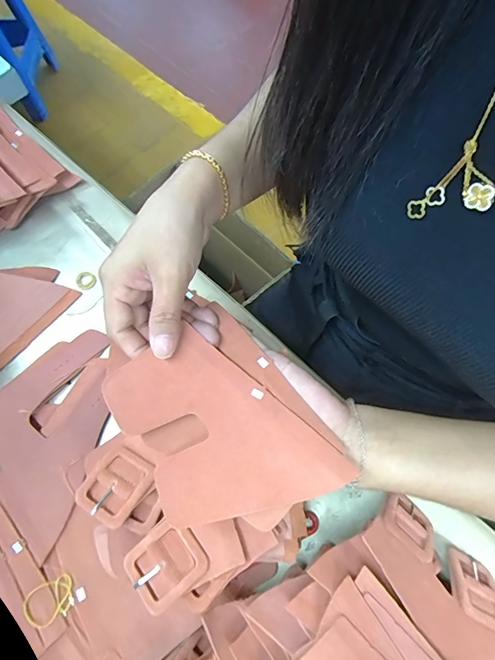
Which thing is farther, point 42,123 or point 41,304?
point 42,123

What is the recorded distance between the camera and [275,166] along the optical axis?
22.2 cm

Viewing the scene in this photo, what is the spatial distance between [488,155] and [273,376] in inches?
6.96

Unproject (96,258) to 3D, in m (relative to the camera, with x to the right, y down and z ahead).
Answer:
(-0.176, -0.083, 0.447)

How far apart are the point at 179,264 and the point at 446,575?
1.091ft

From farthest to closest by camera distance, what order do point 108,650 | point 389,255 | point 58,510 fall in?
1. point 58,510
2. point 108,650
3. point 389,255

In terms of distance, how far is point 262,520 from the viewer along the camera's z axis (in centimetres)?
23.8

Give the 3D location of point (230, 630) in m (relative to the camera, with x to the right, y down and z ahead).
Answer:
(-0.013, 0.221, 0.281)

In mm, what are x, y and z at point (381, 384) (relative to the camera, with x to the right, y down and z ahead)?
(137, 56, 392)

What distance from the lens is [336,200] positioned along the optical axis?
0.220 m

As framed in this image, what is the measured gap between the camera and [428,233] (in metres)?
0.194

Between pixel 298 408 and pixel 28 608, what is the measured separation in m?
0.275

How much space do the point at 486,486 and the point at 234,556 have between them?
178mm

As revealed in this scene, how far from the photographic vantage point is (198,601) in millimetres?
268

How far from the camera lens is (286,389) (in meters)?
0.270

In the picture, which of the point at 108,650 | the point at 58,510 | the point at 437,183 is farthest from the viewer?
the point at 58,510

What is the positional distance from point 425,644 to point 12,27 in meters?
1.962

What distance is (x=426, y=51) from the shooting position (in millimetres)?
160

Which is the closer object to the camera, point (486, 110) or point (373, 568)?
point (486, 110)

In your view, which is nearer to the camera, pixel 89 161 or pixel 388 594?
pixel 388 594

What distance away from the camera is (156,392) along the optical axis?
0.854 ft

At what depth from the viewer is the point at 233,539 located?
0.282 meters

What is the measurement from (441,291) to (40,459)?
36.2 cm
